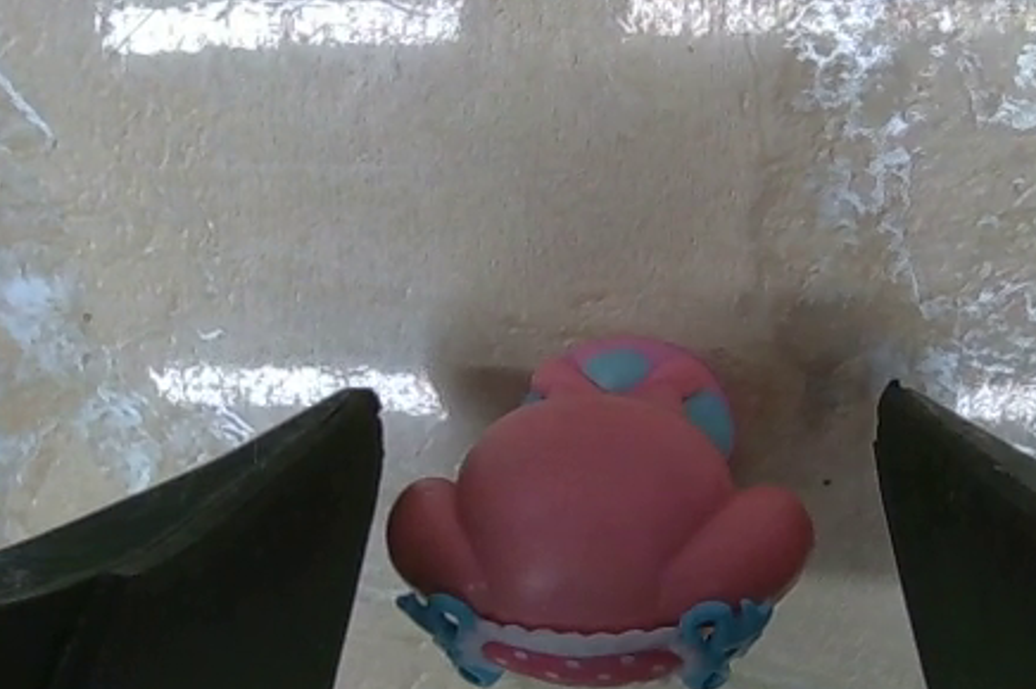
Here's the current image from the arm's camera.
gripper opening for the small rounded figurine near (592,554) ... 5.6 centimetres
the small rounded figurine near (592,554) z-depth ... 12.3 centimetres
